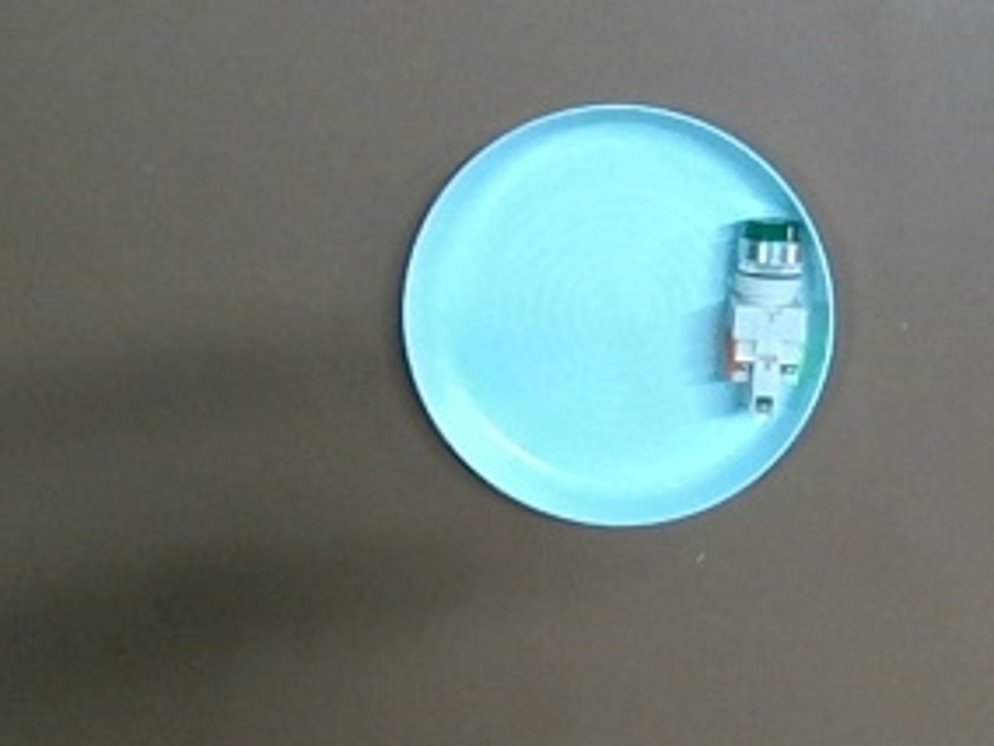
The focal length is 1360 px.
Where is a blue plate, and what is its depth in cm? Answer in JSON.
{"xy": [575, 253], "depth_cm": 59.2}
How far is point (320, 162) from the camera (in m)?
0.583
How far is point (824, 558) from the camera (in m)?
0.625
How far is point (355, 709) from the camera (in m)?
0.639
